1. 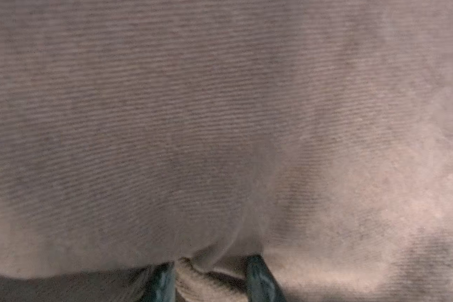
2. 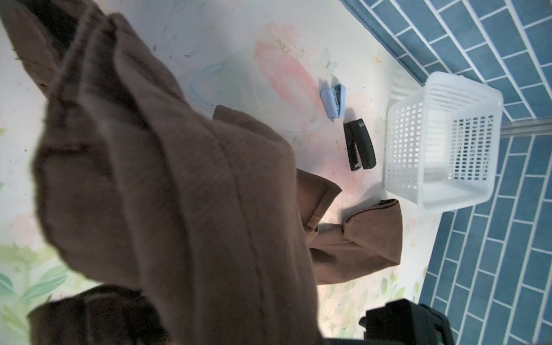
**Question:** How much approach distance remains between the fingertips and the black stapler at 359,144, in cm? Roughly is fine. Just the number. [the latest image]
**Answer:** 34

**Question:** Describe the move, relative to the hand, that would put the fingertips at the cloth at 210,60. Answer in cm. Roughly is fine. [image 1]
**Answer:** right 0; up 7; forward 0

